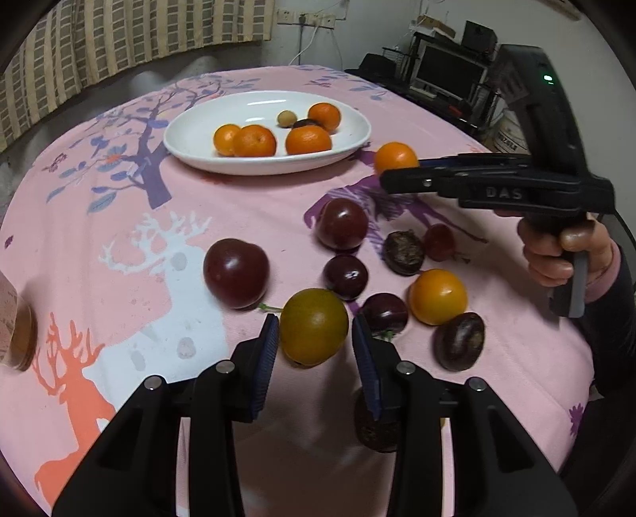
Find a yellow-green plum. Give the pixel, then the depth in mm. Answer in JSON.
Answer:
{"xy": [313, 325], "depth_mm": 113}

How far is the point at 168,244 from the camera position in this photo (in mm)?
167

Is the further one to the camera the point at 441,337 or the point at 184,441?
the point at 441,337

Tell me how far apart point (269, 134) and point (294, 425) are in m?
0.232

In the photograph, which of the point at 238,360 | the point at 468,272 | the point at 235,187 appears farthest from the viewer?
the point at 235,187

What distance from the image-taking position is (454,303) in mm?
134

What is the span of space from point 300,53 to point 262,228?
1.225m

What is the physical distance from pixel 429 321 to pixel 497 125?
150.0 cm

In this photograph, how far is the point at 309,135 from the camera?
20.4 centimetres

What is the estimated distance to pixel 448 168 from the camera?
0.421 ft

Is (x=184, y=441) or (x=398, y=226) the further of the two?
(x=398, y=226)

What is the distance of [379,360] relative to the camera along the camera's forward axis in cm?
8.1

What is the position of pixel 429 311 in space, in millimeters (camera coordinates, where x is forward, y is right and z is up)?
(138, 71, -31)

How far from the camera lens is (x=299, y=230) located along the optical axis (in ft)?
0.623

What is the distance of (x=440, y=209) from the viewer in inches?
9.18

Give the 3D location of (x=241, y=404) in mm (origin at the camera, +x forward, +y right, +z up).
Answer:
(62, -22, -42)

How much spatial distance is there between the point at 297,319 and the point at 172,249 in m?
0.119

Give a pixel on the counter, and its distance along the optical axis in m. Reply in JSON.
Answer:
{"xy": [119, 222], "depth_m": 0.173}

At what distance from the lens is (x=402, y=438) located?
48mm
